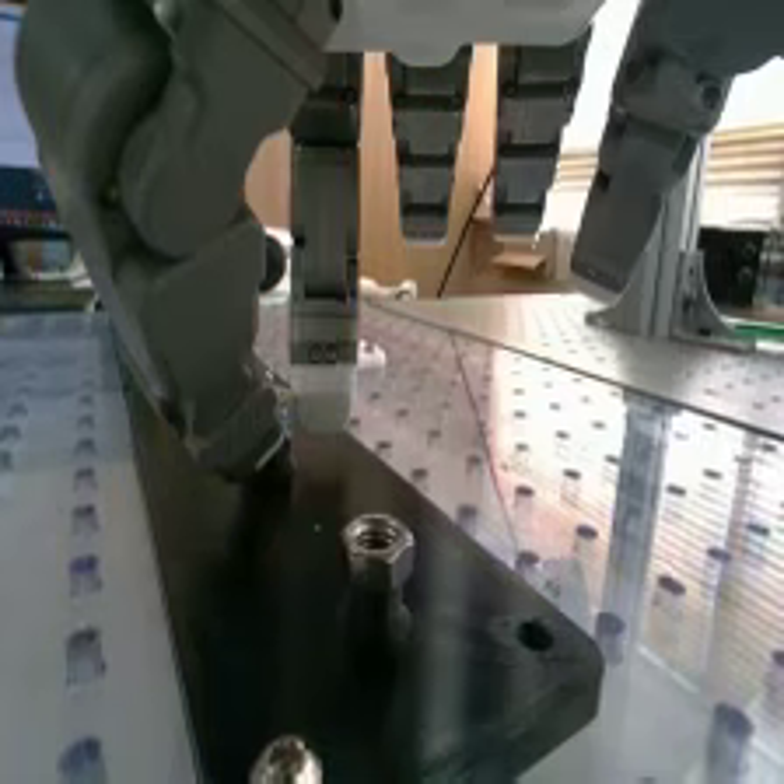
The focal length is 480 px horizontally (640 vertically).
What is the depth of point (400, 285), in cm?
299.8
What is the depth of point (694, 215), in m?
0.430
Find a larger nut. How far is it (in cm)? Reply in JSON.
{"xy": [390, 558], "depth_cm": 8.4}
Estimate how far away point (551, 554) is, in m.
0.128
